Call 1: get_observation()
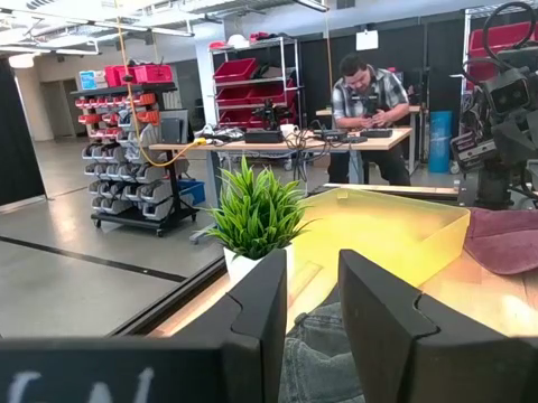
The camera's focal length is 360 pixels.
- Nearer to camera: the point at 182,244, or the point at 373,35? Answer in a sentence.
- The nearer one is the point at 182,244.
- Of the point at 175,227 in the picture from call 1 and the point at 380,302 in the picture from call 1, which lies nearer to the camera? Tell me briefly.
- the point at 380,302 in the picture from call 1
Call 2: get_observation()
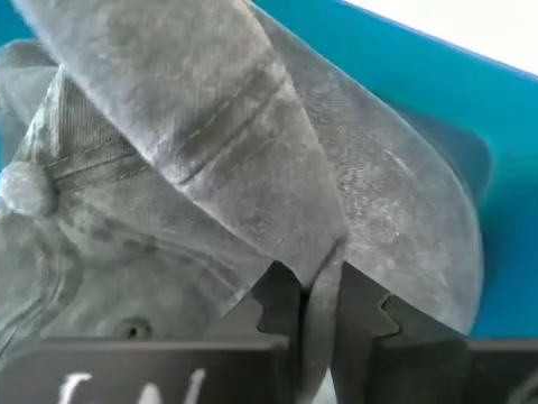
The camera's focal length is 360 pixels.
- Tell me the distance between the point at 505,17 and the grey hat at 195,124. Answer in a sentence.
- That's roughly 14 centimetres.
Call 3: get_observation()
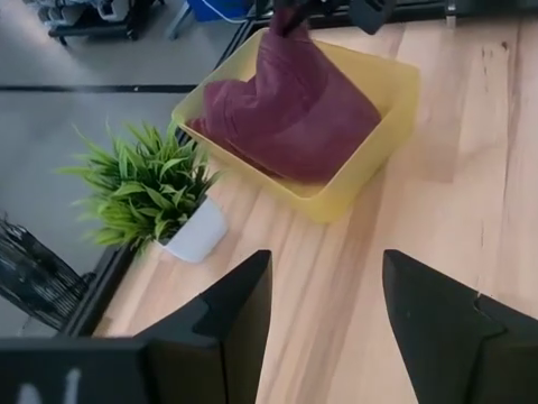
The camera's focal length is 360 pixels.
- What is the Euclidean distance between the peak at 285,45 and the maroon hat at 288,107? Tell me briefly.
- Roughly 6 centimetres.
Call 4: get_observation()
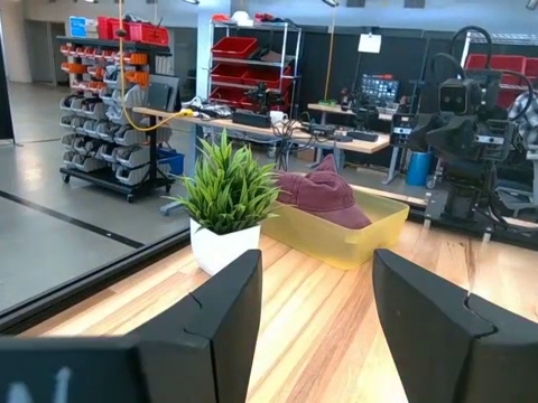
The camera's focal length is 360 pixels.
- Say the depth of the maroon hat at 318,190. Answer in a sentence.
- The depth is 56 centimetres.
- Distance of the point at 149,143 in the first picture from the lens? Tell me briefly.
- 309 centimetres or so.
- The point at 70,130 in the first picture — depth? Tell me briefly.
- About 545 centimetres from the camera.
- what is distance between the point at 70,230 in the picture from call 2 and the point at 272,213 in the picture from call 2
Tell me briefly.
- About 8 centimetres.
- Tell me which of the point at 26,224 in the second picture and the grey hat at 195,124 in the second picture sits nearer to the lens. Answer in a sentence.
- The nearer one is the grey hat at 195,124 in the second picture.
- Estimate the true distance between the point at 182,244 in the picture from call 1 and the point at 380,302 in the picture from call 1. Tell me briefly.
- Approximately 308 centimetres.
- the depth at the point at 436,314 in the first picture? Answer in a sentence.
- It's about 6 centimetres away.
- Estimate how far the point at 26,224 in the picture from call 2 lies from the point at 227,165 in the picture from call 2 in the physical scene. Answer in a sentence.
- It's about 8 centimetres.
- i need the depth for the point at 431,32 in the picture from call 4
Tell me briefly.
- Depth: 405 centimetres.
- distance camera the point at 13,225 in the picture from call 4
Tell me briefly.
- Maybe 258 centimetres.
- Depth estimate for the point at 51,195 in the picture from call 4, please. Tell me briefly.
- Depth: 318 centimetres.
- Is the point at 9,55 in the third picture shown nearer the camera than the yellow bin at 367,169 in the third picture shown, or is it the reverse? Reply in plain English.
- Looks like the yellow bin at 367,169 in the third picture shown.
